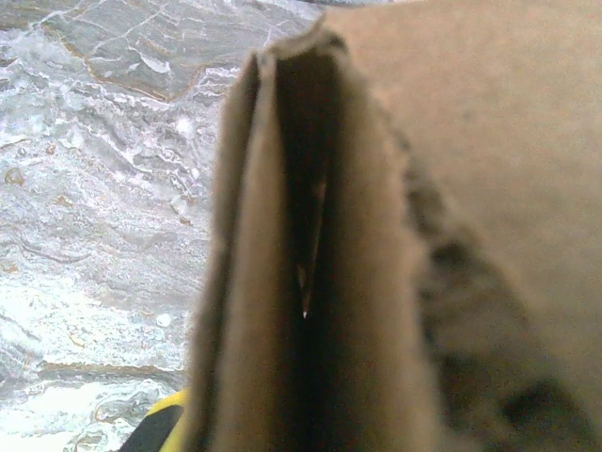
Kindly provide the distance between the surface at 55,355 and the surface at 78,252.
Estimated: 7.7 centimeters.
From where this photo was taken, how far away is the surface at 107,363?
27.6 centimeters.
The surface at 78,252: more than 60 centimeters from the lens or not?
No
Checking: how far is the surface at 55,355 from my camera right now?
About 27.0 centimeters.
